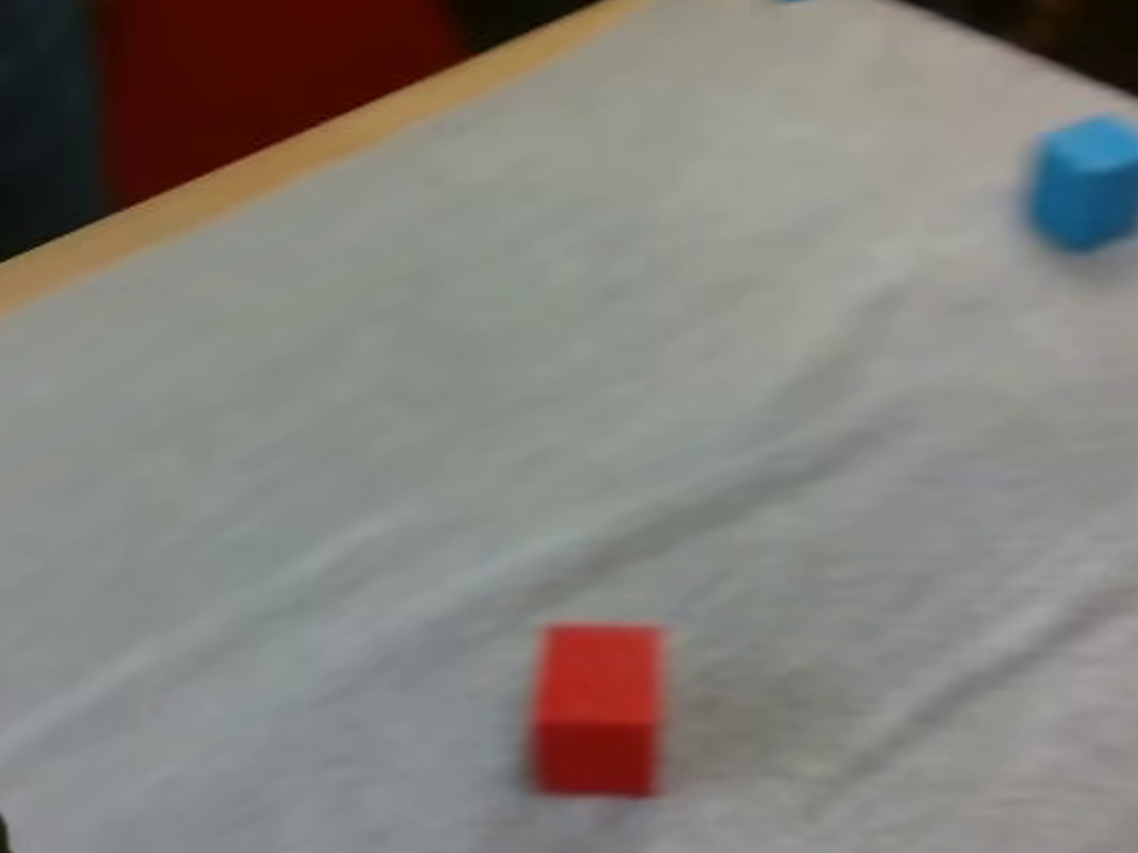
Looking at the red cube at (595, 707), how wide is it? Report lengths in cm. 3.9
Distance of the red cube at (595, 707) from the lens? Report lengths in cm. 46.6
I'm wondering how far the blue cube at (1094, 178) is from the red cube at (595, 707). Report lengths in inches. 13.9
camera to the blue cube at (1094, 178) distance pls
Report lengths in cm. 65.1
